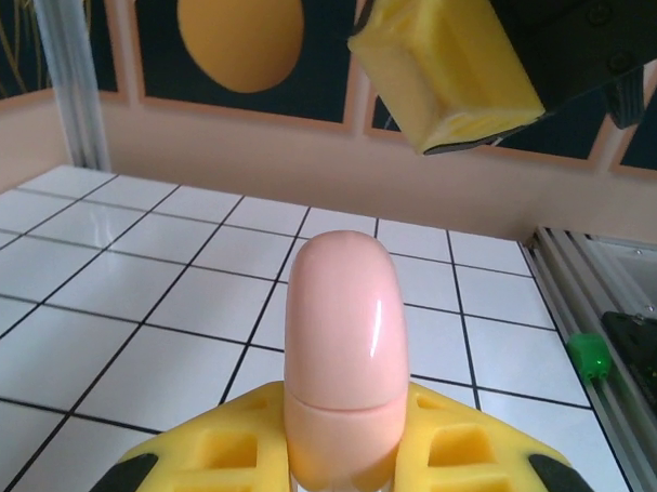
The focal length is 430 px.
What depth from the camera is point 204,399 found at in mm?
324

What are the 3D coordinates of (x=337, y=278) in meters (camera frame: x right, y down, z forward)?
(0.001, 0.005, 0.068)

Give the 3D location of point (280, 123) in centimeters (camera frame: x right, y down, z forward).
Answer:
(-7.1, -18.3, 64.5)

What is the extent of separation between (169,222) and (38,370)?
0.254m

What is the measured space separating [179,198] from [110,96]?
8.54 inches

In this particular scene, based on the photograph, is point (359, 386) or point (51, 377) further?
point (51, 377)

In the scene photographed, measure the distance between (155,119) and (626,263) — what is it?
2.389 feet

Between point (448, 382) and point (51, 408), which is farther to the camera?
point (448, 382)

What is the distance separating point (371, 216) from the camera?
27.01 inches

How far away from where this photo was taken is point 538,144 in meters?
0.601

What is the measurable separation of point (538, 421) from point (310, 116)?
1.591 ft

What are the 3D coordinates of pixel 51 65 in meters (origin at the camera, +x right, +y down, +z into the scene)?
(-0.401, -0.262, 0.617)

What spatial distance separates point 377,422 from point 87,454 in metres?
0.293

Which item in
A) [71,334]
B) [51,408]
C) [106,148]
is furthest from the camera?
[106,148]

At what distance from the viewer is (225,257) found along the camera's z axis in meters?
0.493

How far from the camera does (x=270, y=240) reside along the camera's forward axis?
1.762 ft

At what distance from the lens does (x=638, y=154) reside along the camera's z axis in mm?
586

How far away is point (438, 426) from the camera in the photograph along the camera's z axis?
0.070 meters

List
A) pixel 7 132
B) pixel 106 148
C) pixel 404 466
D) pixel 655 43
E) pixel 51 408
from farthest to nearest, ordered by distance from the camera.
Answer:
pixel 106 148, pixel 7 132, pixel 51 408, pixel 655 43, pixel 404 466

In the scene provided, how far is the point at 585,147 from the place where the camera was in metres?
0.593

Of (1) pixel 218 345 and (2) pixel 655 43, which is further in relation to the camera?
(1) pixel 218 345

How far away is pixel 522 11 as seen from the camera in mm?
129

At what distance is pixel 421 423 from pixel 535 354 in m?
0.391
